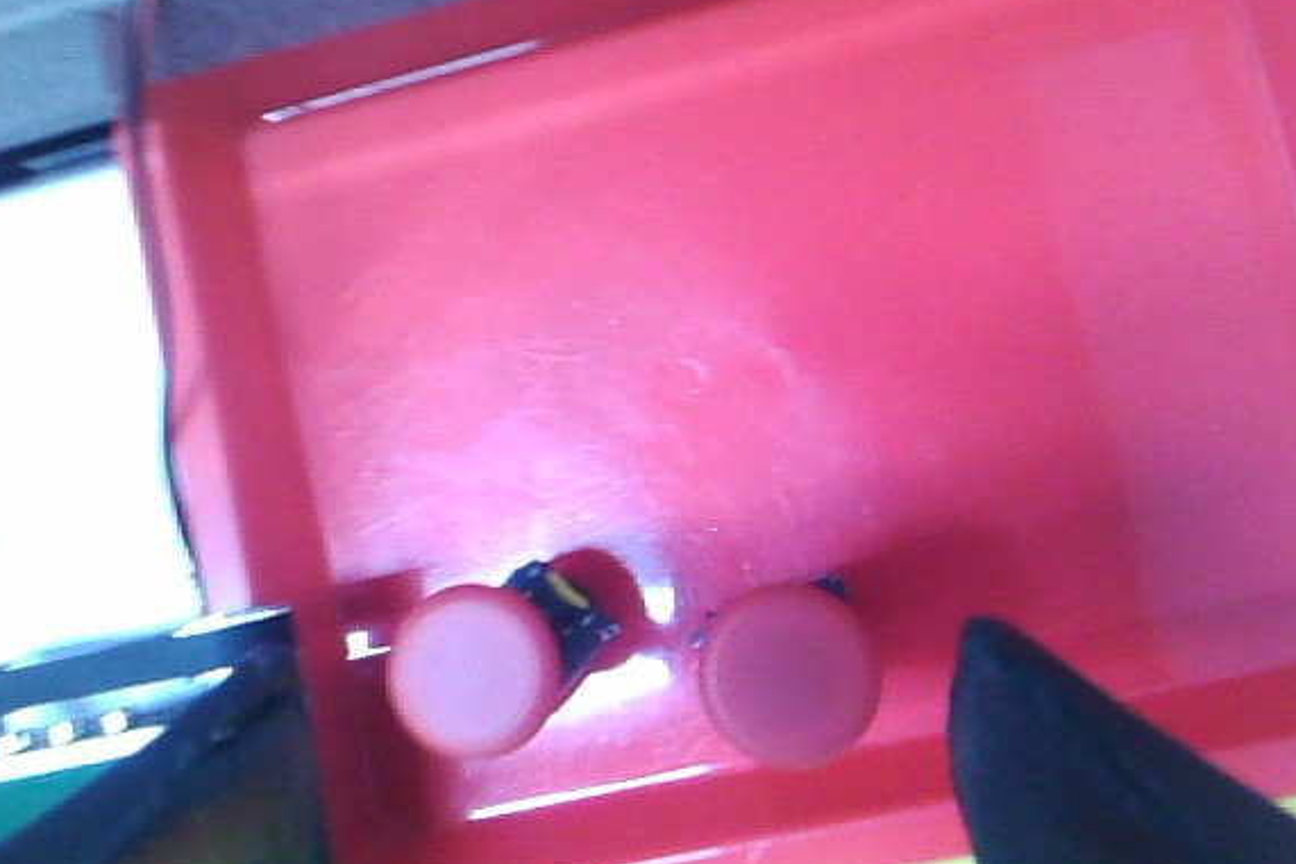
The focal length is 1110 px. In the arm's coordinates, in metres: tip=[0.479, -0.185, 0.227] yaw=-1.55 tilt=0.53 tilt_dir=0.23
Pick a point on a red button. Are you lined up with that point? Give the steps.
Red button: at (790, 663)
Going straight down, the gripper lands at: (717, 657)
Offset right in the image ≈ 0.015 m
Offset up in the image ≈ -0.001 m
Image right, in the arm's axes = (cos(yaw), sin(yaw)) = (cos(-1.55), sin(-1.55)) = (0.021, -1.000)
Image up, in the arm's axes = (-sin(yaw), cos(yaw)) = (1.000, 0.021)
Move = offset right * image right + offset up * image up = 0.015 * (0.021, -1.000) + (-0.001) * (1.000, 0.021) = (-0.001, -0.015) m
Target = tip + move = (0.479, -0.185) + (-0.001, -0.015) = (0.478, -0.200) m
Length of the move = sqrt((-0.001)^2 + (-0.015)^2) = 0.015 m
Lined up (within 0.02 m)? 0.015 < 0.02, so yes
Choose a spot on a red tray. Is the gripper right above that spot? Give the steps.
Red tray: at (915, 270)
Going straight down, the gripper lands at: (717, 657)
Offset right in the image ≈ 0.055 m
Offset up in the image ≈ 0.101 m
Image right, in the arm's axes = (cos(yaw), sin(yaw)) = (cos(-1.55), sin(-1.55)) = (0.021, -1.000)
Image up, in the arm's axes = (-sin(yaw), cos(yaw)) = (1.000, 0.021)
Move = offset right * image right + offset up * image up = 0.055 * (0.021, -1.000) + 0.101 * (1.000, 0.021) = (0.102, -0.053) m
Target = tip + move = (0.479, -0.185) + (0.102, -0.053) = (0.581, -0.238) m
Length of the move = sqrt(0.102^2 + (-0.053)^2) = 0.115 m
Lined up (within 0.02 m)? 0.115 >= 0.02, so no
